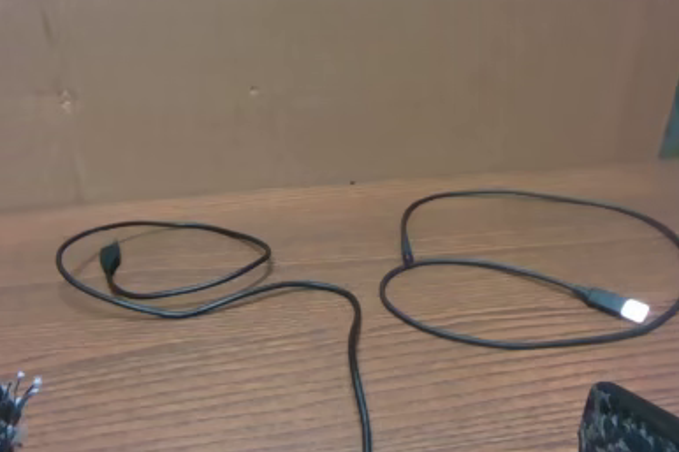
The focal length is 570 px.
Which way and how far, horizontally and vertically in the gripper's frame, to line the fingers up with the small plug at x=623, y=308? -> right by 227 millimetres, down by 166 millimetres
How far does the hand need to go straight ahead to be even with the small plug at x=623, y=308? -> 269 millimetres
